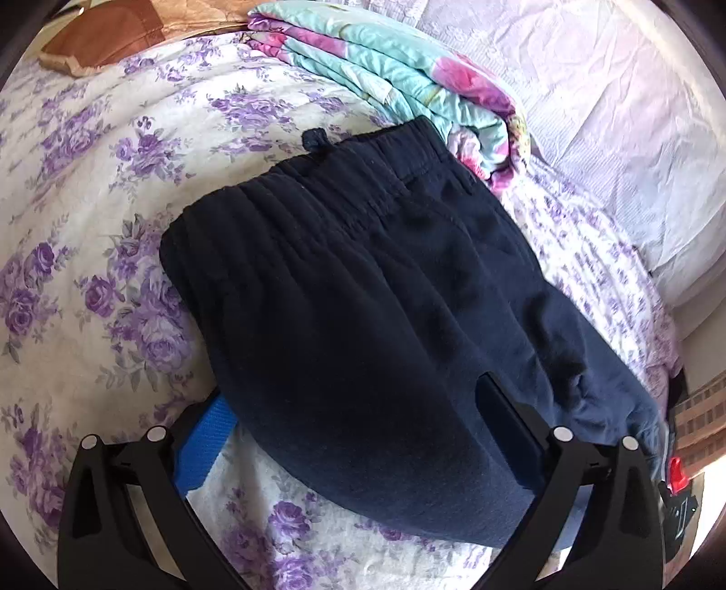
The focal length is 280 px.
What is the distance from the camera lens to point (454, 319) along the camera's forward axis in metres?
0.120

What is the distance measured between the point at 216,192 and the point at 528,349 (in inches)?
6.98

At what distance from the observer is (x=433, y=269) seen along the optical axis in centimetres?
13.2

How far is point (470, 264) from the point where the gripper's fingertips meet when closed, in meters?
0.077

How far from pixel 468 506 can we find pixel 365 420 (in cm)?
5.0

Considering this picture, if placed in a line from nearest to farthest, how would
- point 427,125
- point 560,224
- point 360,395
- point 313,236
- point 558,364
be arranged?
point 360,395
point 313,236
point 558,364
point 427,125
point 560,224

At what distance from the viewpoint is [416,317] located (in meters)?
0.116

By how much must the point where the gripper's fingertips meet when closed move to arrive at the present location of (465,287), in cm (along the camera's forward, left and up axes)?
(0.2, -5.3, 4.0)

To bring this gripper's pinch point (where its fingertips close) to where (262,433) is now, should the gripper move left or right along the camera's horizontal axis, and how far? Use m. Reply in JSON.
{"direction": "left", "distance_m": 0.030}

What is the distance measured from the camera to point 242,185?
99mm

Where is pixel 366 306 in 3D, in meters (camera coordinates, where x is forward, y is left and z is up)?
(0.093, -0.002, -0.003)

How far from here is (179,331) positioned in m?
0.089

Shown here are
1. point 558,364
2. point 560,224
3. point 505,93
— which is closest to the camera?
point 558,364

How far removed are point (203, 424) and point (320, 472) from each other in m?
0.039

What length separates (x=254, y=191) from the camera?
0.098 m

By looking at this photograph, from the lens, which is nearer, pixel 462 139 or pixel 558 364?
pixel 558 364

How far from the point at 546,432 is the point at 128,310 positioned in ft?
0.494

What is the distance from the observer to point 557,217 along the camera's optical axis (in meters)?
0.465

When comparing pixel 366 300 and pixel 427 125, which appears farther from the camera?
pixel 427 125

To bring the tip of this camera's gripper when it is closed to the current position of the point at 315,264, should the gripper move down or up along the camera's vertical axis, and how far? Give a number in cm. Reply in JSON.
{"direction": "up", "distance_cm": 4.6}

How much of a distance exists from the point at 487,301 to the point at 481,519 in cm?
10.4

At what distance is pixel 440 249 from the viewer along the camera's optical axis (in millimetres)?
135

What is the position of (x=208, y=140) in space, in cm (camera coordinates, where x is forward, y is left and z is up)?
(13.8, 9.7, 10.0)

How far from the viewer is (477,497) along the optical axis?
0.233ft

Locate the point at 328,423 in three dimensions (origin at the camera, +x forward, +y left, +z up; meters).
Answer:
(0.074, 0.009, -0.036)

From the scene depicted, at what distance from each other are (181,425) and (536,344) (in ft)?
0.642

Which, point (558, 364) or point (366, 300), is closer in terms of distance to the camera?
point (366, 300)
